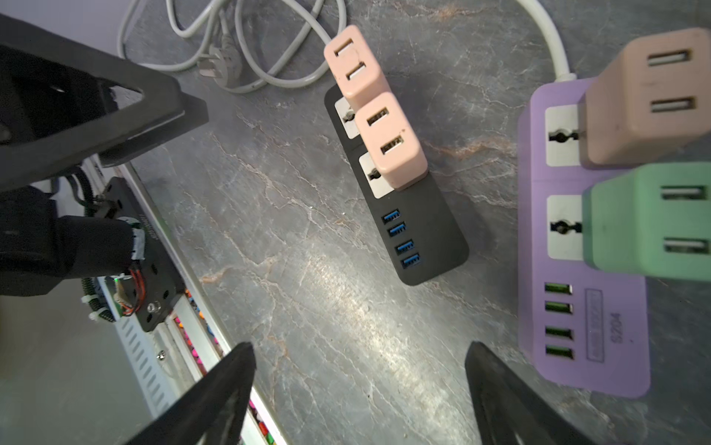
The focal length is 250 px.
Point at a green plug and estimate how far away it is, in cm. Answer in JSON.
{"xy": [645, 210], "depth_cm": 9.4}
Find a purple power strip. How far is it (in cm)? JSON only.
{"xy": [608, 365], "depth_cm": 12.7}
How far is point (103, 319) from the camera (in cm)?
32.6
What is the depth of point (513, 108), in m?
0.184
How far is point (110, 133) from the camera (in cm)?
11.7
